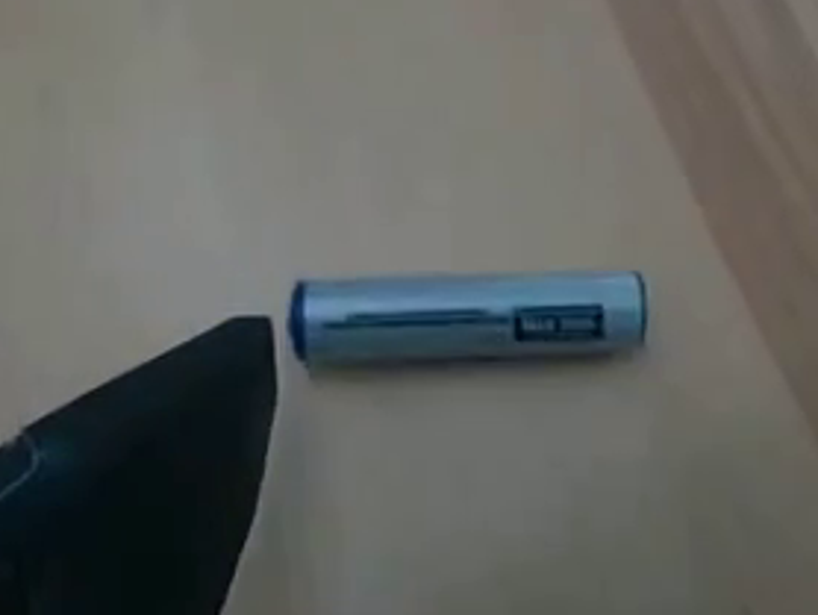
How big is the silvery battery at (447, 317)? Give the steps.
Physical size ~ 4.4 cm
Edges: (289, 322), (645, 311)
Size in the image = sqrt((645 - 289)**2 + (322 - 311)**2) = 356 px
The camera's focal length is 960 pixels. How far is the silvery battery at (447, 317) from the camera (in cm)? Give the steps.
Distance from the camera = focal length * physical size / size in the image = 960 * 4.4 / 356 = 11.9 cm
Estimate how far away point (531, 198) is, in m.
0.134
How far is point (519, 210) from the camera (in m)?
0.133
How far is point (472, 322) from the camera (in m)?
0.118
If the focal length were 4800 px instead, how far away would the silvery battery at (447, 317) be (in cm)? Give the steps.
Distance from the camera = focal length * physical size / size in the image = 4800 * 4.4 / 356 = 59.3 cm
